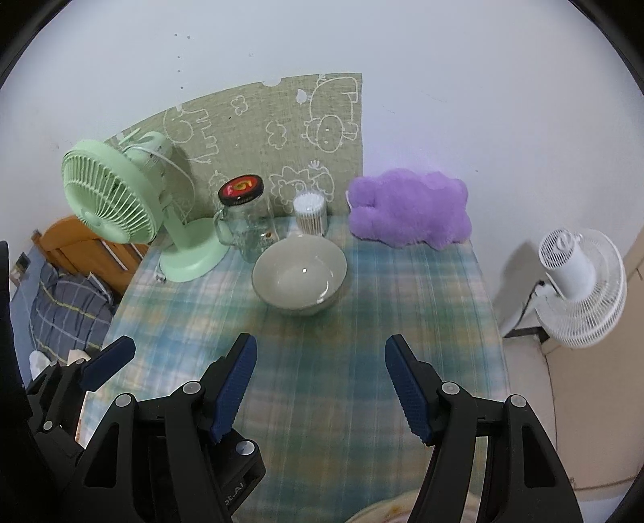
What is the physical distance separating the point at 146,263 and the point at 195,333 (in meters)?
0.26

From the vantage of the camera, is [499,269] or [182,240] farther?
[499,269]

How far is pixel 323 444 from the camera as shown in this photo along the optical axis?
24.2cm

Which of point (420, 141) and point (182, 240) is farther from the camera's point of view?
point (182, 240)

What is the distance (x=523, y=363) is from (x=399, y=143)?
1182 millimetres

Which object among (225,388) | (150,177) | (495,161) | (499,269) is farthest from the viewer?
(499,269)

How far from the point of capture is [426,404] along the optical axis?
0.07 meters

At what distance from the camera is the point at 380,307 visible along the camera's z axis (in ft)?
1.14

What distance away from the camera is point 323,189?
0.45 metres

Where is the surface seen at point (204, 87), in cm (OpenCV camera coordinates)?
(-19.2, -31.3, 29.2)

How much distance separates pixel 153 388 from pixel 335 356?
285 millimetres

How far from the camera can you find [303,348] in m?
0.32

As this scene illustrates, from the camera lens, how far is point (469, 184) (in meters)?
0.40

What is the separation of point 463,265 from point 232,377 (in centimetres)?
40.8

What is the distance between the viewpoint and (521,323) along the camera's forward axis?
0.83 meters

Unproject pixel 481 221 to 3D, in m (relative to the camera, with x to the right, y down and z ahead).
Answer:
(0.360, -0.119, 0.459)

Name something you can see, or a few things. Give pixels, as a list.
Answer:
- white floor fan [580,282]

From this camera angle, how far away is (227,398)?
77mm
